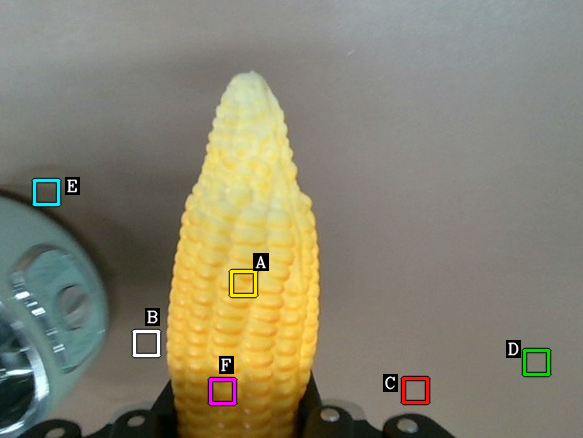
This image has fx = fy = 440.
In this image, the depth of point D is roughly 48.1 centimetres.
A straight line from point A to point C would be 47.2 centimetres long.
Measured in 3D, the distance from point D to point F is 48.1 centimetres.
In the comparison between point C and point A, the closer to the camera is point A.
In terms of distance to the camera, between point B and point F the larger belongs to point B.
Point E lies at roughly 44.2 centimetres from the camera.
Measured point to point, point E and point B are 20.6 centimetres apart.
